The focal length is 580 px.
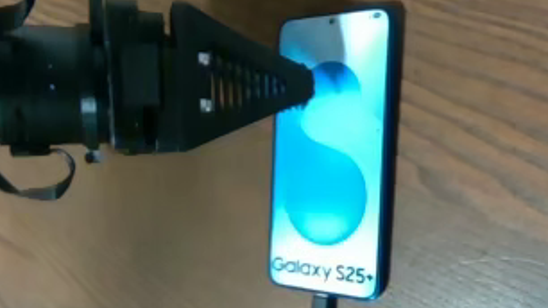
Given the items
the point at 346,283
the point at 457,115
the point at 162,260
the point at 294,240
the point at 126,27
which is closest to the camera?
the point at 126,27

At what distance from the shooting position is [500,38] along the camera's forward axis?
278 mm

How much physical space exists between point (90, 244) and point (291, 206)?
0.212 metres

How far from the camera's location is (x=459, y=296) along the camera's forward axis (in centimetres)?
28.0

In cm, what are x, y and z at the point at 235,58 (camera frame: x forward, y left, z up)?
(28.2, 1.7, 4.4)

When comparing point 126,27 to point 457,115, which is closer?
point 126,27

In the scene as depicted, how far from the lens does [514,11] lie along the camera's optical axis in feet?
0.903

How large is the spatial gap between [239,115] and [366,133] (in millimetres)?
70

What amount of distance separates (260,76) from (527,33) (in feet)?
0.425

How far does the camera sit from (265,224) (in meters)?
0.364

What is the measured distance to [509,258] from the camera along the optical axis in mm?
265

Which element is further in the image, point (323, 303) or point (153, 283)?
point (153, 283)

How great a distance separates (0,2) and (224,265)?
1.196 feet

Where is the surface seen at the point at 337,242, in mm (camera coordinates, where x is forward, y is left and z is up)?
(319, -36, -49)

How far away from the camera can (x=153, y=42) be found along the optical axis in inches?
10.58

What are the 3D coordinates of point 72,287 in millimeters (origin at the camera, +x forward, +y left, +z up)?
(493, 166, -112)

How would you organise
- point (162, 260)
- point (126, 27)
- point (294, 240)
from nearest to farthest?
point (126, 27) < point (294, 240) < point (162, 260)

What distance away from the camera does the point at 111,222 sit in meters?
0.464

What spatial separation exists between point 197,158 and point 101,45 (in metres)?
0.140

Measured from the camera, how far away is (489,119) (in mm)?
278

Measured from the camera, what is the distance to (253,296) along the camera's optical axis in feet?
1.202

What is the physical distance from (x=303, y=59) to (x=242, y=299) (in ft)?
0.511
